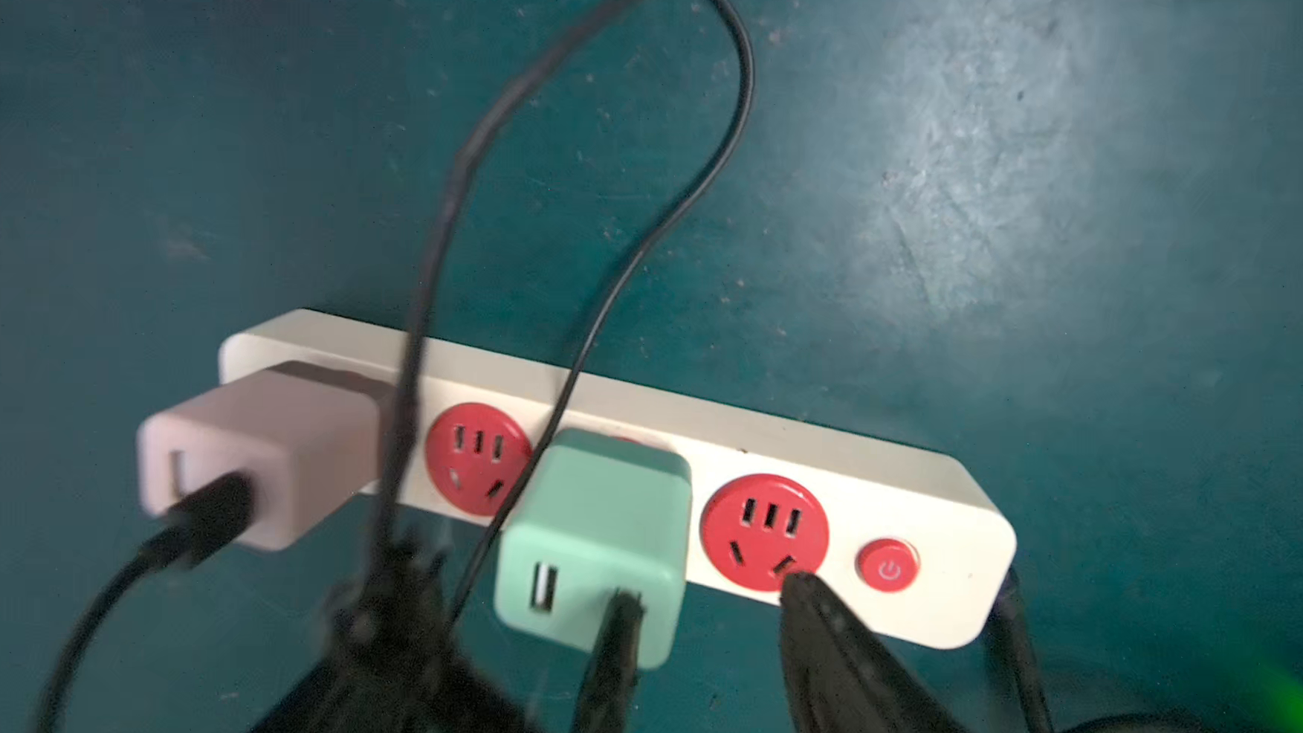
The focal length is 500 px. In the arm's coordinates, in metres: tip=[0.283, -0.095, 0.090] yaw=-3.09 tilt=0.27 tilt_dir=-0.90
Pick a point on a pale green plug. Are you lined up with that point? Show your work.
Pale green plug: at (597, 525)
Where the gripper would land: (614, 600)
Error right in the image ≈ -0.006 m
Error up in the image ≈ 0.004 m
Image right, in the arm's axes = (cos(yaw), sin(yaw)) = (cos(-3.09), sin(-3.09)) = (-0.999, -0.052)
Image up, in the arm's axes = (-sin(yaw), cos(yaw)) = (0.052, -0.999)
Move = error right · image right + error up · image up = -0.006 · (-0.999, -0.052) + 0.004 · (0.052, -0.999) = (0.006, -0.004) m
Goal = tip + move = (0.283, -0.095) + (0.006, -0.004) = (0.289, -0.099) m
Distance to move = √(0.006² + (-0.004)²) = 0.007 m
Lined up (within 0.02 m)? 0.007 < 0.02, so yes
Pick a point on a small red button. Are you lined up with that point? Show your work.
Small red button: at (884, 560)
Where the gripper would land: (614, 600)
Error right in the image ≈ 0.069 m
Error up in the image ≈ -0.025 m, ignoring height (the point only appears above the landing spot because of the viewpoint)
Image right, in the arm's axes = (cos(yaw), sin(yaw)) = (cos(-3.09), sin(-3.09)) = (-0.999, -0.052)
Image up, in the arm's axes = (-sin(yaw), cos(yaw)) = (0.052, -0.999)
Move = error right · image right + error up · image up = 0.069 · (-0.999, -0.052) + (-0.025) · (0.052, -0.999) = (-0.070, 0.021) m
Goal = tip + move = (0.283, -0.095) + (-0.070, 0.021) = (0.213, -0.074) m
Distance to move = √((-0.070)² + 0.021²) = 0.073 m
Lined up (within 0.02 m)? 0.073 ≥ 0.02, so no
